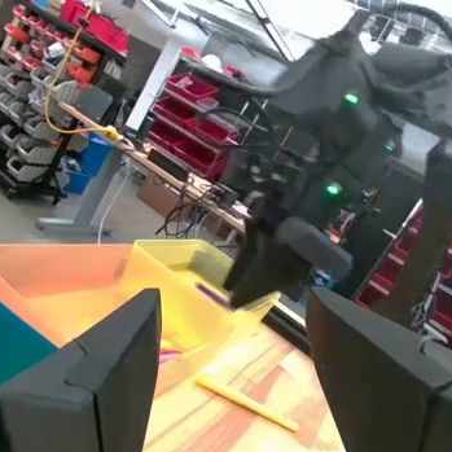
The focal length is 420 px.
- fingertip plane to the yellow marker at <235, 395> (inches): 11.8
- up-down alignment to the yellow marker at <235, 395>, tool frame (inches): down 11.2
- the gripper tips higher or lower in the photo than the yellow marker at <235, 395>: higher
